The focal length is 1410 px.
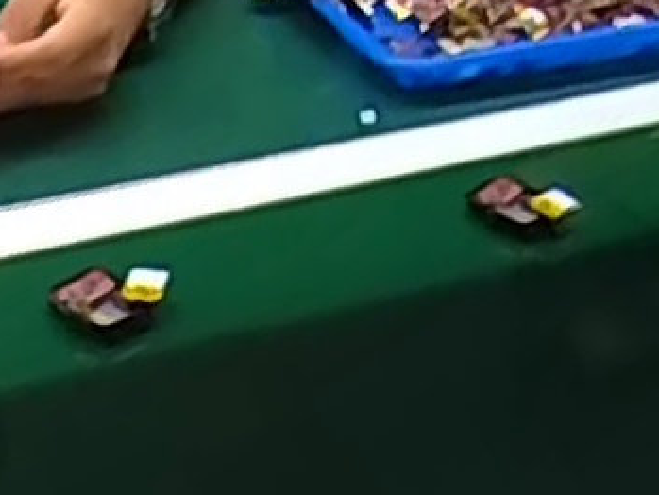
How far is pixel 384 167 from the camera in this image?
82.3 cm

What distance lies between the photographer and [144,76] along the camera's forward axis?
0.88m

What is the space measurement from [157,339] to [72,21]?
0.21 metres

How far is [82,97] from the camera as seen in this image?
805 mm

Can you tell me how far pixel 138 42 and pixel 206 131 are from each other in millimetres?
73

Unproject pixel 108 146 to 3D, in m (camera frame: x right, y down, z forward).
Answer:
(-0.130, -0.059, 0.832)

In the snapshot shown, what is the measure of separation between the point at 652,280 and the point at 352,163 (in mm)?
788

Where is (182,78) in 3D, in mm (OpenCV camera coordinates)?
(-92, -105, 884)

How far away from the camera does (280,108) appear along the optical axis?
2.861 ft

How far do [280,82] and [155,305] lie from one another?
28.0cm

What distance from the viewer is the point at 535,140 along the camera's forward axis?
2.897 feet

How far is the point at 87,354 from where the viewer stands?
25.86 inches

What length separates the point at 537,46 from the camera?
901mm

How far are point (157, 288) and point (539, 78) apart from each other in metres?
0.35

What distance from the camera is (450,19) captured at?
0.94 meters

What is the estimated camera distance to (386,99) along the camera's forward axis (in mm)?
886

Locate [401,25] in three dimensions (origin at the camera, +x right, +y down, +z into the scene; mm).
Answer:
(46, -143, 939)

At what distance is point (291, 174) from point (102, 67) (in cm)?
12.3
